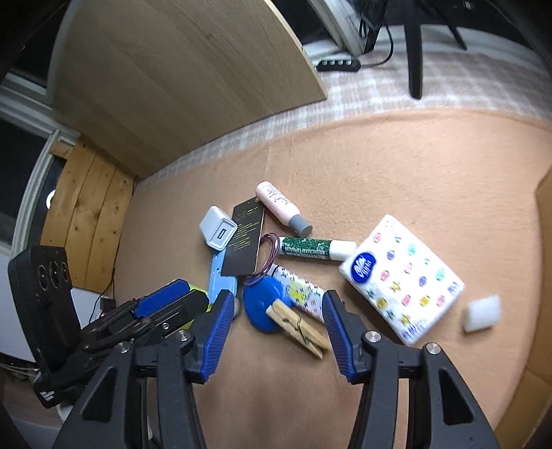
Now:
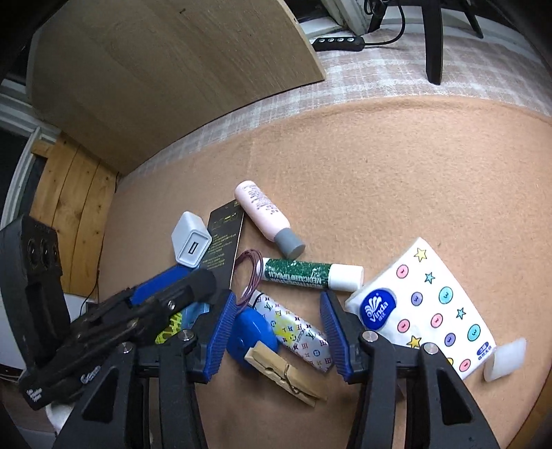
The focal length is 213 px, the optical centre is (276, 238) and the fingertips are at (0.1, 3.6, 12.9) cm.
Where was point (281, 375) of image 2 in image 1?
[295, 326]
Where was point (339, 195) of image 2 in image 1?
[337, 190]
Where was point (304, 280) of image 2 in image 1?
[312, 252]
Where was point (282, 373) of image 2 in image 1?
[296, 324]
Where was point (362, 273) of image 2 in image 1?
[355, 246]
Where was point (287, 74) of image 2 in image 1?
[296, 93]
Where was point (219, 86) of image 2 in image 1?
[240, 103]
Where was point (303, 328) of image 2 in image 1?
[311, 289]
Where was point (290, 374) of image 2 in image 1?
[302, 325]
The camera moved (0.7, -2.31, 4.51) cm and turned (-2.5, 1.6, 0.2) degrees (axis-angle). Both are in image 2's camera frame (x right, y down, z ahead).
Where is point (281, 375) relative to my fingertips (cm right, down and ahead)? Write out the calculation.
In image 1: (295, 326)
Lens distortion: too large to triangulate
Depth by eye ≈ 11.0 cm
Right of the camera ≈ 0.3 cm
Down from the camera ≈ 8.3 cm
Offset = (right, down, depth) - fingertips = (0.3, 8.3, 11.0) - (0.1, 3.6, 12.9) = (0.2, 4.7, -1.9) cm
Between the fingers? no
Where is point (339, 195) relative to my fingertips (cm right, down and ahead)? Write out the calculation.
In image 1: (337, 190)
Lens distortion: too large to triangulate
Depth by eye ≈ 14.0 cm
Right of the camera ≈ 4.3 cm
Down from the camera ≈ -3.0 cm
Offset = (right, down, depth) - fingertips = (4.3, -3.0, 14.0) - (0.1, 3.6, 12.9) = (4.2, -6.6, 1.1) cm
Between the fingers? no
